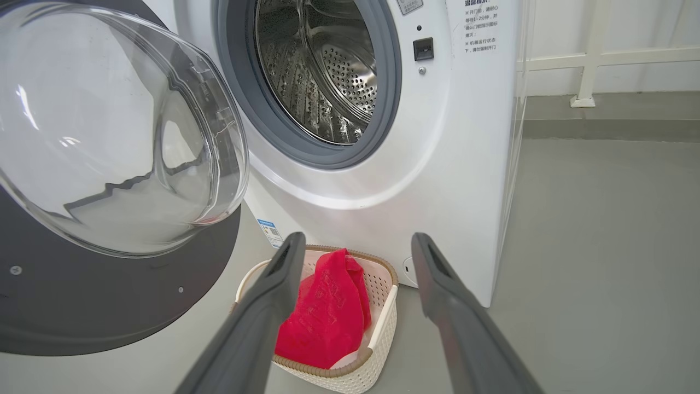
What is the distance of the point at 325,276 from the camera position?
44.7 centimetres

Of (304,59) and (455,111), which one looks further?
(304,59)

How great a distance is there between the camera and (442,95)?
31.8 centimetres

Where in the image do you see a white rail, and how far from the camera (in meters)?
[590,59], 0.826 meters

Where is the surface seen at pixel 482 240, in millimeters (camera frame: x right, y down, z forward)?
(196, 64, 395)

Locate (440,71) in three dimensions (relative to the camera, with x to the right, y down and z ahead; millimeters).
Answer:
(104, -143, 305)

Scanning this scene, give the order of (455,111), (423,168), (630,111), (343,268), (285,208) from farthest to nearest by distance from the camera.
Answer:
(630,111)
(285,208)
(343,268)
(423,168)
(455,111)

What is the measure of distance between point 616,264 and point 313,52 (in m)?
0.808

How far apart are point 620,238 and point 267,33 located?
33.48 inches

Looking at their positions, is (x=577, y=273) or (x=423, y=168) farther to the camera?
(x=577, y=273)

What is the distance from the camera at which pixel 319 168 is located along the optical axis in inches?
20.20

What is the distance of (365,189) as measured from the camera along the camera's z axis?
1.564 ft

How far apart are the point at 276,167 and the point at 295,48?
0.301 meters

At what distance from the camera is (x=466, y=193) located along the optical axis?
1.196ft

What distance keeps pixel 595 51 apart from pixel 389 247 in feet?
3.112

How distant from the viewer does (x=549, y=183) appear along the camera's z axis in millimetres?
746

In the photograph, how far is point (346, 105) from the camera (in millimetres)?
719

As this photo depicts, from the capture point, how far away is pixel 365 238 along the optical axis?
533 millimetres
